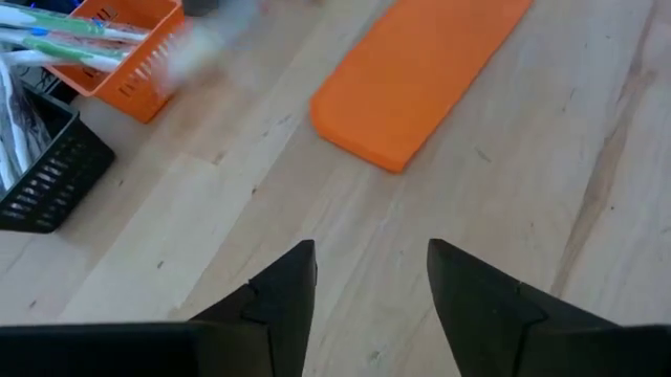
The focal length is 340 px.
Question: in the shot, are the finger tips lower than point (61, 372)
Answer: no

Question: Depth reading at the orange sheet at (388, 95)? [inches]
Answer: 9

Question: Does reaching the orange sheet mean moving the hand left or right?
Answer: right

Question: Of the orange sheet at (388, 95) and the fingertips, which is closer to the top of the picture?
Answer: the orange sheet at (388, 95)

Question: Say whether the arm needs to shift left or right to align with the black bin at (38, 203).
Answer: left

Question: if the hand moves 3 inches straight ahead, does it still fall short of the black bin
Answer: yes

